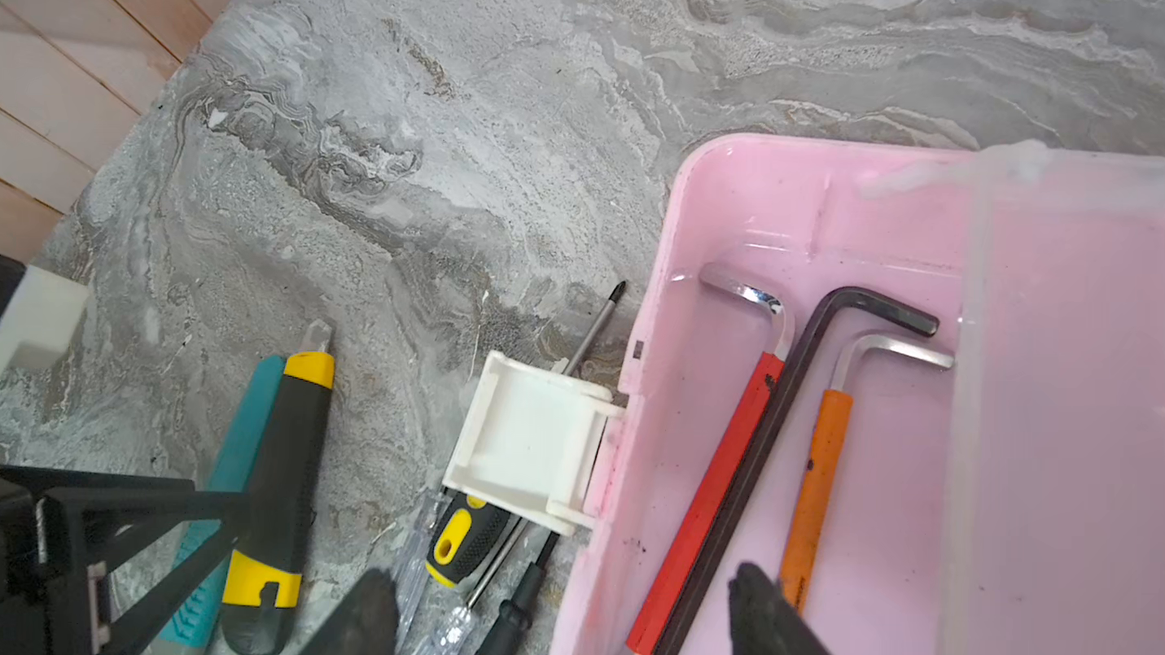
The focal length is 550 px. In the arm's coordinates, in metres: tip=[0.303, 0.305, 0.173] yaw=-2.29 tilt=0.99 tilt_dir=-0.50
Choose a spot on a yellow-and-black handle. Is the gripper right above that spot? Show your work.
Yellow-and-black handle: at (260, 595)
Spot straight below the gripper: (659, 595)
Offset right in the picture: about -0.189 m
Offset up in the picture: about 0.002 m
Picture right, in the arm's axes = (cos(yaw), sin(yaw)) = (cos(-2.29), sin(-2.29)) = (-0.659, -0.752)
Picture up, in the arm's axes = (-sin(yaw), cos(yaw)) = (0.752, -0.659)
Move = offset right * picture right + offset up * picture up = -0.189 * (-0.659, -0.752) + 0.002 * (0.752, -0.659) = (0.126, 0.141) m
New position = tip + move = (0.303, 0.305) + (0.126, 0.141) = (0.429, 0.446) m
Length of the move = sqrt(0.126^2 + 0.141^2) = 0.189 m
Lined up (within 0.02 m)? 0.189 >= 0.02, so no
